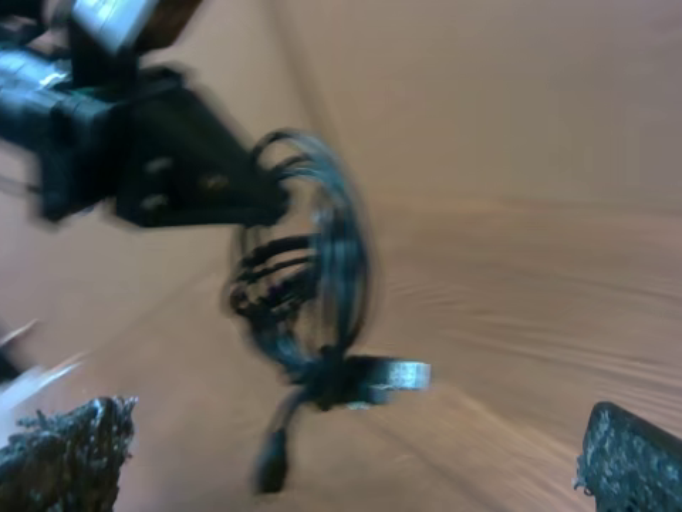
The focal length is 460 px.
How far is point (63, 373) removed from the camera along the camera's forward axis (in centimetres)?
86.9

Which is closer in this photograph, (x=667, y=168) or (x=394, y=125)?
(x=667, y=168)

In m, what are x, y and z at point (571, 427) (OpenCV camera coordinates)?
(0.198, 0.146, 0.384)

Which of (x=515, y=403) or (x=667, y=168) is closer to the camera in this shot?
(x=515, y=403)

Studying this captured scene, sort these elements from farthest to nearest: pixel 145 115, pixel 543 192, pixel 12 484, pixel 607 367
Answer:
pixel 543 192 > pixel 607 367 > pixel 145 115 > pixel 12 484

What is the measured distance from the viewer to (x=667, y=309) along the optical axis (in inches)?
17.49

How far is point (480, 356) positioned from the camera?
0.493 meters

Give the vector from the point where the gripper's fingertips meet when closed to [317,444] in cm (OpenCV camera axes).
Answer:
(-2.8, 16.2, 38.9)

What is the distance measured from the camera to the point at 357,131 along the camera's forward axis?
100.0 centimetres

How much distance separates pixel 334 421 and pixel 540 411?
0.212m

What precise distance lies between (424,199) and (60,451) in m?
0.853

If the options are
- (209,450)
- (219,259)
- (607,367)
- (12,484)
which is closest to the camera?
(12,484)

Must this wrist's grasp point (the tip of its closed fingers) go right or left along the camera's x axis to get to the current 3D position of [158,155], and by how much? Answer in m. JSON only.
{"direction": "left", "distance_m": 0.088}

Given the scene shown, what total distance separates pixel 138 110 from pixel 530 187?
2.141 feet

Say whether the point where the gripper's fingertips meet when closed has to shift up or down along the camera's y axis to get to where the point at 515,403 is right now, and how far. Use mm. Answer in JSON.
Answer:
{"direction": "down", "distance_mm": 104}

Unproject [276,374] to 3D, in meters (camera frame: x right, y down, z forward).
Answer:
(-0.084, 0.156, 0.611)

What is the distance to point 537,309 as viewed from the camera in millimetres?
519

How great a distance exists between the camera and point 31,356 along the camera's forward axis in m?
0.848

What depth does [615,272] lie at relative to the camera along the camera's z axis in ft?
1.695

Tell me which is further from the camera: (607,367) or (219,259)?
(219,259)

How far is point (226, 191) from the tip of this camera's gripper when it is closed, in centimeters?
16.3

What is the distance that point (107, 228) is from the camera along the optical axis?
2.928 ft

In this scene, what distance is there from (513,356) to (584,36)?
1.299ft

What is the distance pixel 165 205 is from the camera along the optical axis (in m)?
0.232

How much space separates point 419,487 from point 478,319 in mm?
217

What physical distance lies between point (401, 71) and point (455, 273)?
0.387 metres

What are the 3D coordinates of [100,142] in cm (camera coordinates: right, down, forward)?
(-10.1, -4.8, 19.8)
